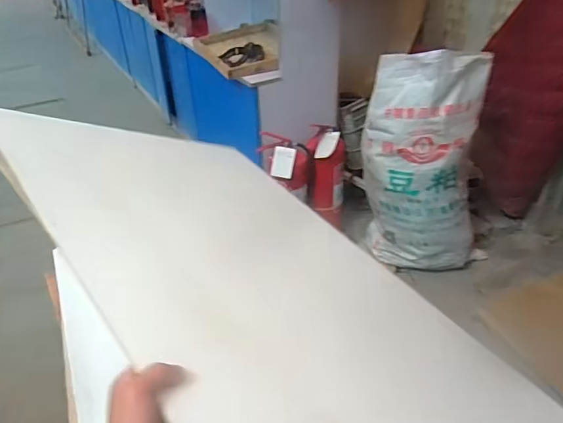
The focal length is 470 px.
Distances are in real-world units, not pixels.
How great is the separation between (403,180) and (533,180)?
835 mm

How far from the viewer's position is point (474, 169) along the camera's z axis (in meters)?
2.366

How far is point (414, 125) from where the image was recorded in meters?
1.685

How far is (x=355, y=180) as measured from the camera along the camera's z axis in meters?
2.241

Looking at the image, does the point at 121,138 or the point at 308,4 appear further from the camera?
the point at 308,4

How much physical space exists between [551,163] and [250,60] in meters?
1.419

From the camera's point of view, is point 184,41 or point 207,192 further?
point 184,41

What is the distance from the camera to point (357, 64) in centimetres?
211.2

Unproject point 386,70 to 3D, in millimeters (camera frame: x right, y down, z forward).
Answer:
(367, -490, 1649)

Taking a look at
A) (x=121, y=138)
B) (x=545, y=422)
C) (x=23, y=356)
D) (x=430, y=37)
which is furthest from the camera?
(x=430, y=37)

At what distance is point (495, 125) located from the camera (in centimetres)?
220.6

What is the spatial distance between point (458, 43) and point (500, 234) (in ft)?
3.163

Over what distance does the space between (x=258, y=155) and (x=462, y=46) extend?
1.202 metres

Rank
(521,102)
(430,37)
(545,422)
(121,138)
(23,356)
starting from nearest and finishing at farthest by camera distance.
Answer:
(545,422) < (121,138) < (23,356) < (521,102) < (430,37)

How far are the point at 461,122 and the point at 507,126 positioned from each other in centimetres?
59.1

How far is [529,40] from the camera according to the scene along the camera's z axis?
6.304 ft

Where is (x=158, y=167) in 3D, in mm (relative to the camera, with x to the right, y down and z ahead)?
(-251, -90, 965)

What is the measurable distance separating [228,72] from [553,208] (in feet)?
5.346

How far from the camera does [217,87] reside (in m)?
2.115

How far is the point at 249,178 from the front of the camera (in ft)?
3.471

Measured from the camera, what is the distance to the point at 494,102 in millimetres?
2171

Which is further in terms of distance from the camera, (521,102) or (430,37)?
(430,37)

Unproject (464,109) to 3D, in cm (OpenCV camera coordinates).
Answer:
(64.8, -36.1, 167.2)
